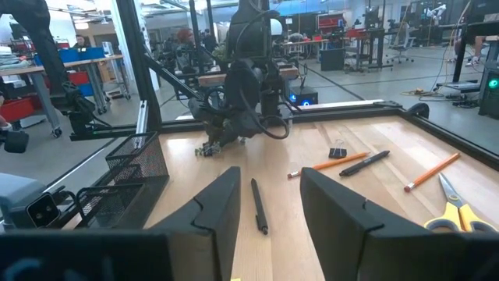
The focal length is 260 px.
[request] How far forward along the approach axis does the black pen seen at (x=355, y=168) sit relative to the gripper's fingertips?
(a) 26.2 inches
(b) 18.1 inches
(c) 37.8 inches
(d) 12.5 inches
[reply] (d) 12.5 inches
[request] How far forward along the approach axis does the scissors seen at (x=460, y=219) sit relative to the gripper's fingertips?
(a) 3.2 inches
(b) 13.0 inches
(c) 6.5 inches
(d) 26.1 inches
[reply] (c) 6.5 inches
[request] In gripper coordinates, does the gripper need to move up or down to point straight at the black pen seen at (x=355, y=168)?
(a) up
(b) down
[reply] (b) down
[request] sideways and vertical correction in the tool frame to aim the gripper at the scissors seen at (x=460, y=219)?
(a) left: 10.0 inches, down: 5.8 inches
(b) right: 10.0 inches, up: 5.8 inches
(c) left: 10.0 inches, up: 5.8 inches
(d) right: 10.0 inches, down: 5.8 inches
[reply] (d) right: 10.0 inches, down: 5.8 inches
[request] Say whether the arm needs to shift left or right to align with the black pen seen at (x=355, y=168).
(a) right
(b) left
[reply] (a) right
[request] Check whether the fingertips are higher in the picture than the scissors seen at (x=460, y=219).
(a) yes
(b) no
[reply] (a) yes
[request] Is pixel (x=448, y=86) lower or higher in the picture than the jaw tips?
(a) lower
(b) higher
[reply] (b) higher
